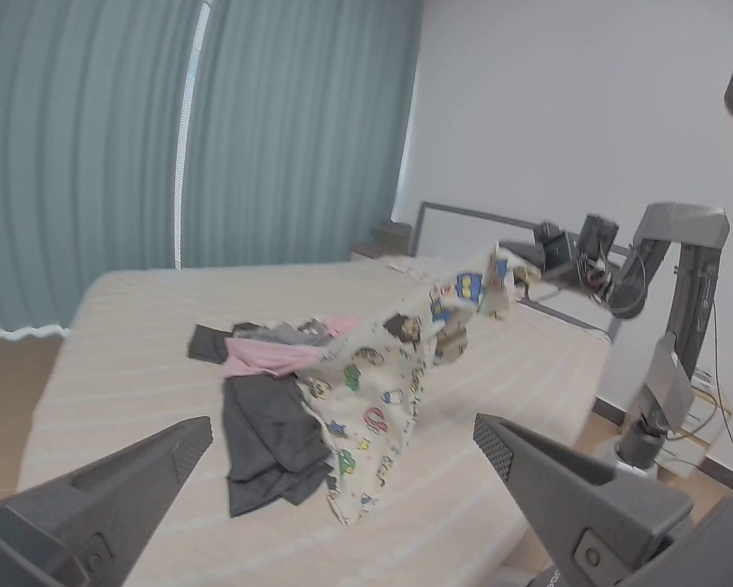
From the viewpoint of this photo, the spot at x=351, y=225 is 2079 mm away.
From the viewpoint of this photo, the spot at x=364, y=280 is 1481 mm away.
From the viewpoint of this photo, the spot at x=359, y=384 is 473 mm away.
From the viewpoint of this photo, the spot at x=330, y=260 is 2063 mm away.
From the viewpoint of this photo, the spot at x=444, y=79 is 1750 mm away.
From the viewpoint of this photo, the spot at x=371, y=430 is 457 mm away.
